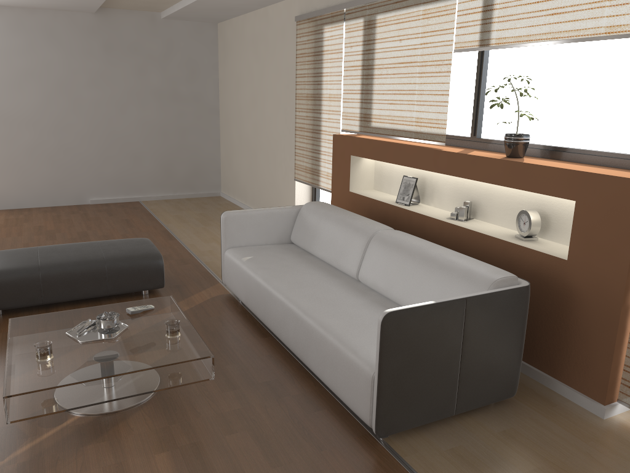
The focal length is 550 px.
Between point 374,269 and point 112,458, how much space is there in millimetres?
1785

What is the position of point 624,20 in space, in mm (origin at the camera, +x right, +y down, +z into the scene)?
(1444, -1010, 2548)

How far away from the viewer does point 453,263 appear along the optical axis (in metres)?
2.89

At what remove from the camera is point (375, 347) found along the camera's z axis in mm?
2604

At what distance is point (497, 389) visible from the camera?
8.97 feet

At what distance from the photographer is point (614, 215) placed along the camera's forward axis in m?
2.60

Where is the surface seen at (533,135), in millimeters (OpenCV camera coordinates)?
(1360, -627, 3402)

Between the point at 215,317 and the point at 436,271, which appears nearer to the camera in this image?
the point at 436,271

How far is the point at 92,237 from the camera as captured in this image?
590 centimetres

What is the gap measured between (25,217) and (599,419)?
6.51 metres

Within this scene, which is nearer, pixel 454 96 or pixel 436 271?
pixel 436 271

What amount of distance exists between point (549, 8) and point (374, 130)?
1794mm

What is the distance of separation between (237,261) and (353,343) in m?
1.57

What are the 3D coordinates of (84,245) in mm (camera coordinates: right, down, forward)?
(-1824, 71, 4318)

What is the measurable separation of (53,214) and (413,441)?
5.98m

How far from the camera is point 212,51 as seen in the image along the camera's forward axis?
7.91m

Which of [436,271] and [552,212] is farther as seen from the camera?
[552,212]

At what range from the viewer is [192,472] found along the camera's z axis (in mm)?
2281

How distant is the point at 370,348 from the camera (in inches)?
102

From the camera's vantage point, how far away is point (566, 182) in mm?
2813

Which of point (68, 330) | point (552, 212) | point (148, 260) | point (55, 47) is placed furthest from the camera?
point (55, 47)

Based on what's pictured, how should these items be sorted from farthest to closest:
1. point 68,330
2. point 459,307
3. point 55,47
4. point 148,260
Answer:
point 55,47
point 148,260
point 68,330
point 459,307

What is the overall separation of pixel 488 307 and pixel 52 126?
6.55m
